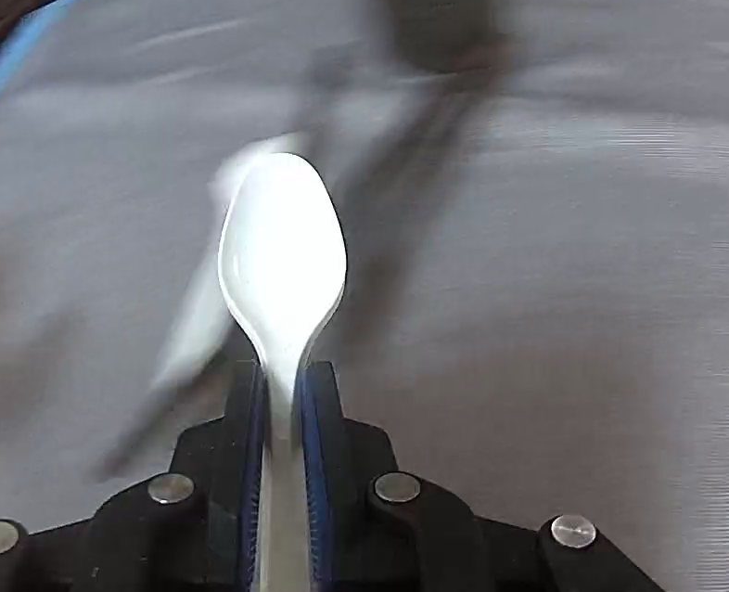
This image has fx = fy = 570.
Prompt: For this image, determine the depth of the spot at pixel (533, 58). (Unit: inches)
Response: 11 in

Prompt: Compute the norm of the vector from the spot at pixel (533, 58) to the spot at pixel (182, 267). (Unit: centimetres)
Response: 21 cm

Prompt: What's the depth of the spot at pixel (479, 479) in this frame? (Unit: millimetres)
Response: 170 mm

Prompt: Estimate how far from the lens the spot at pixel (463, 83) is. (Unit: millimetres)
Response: 270 mm

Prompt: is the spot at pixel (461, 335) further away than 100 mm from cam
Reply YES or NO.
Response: YES

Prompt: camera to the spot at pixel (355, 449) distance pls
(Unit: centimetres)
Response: 9 cm

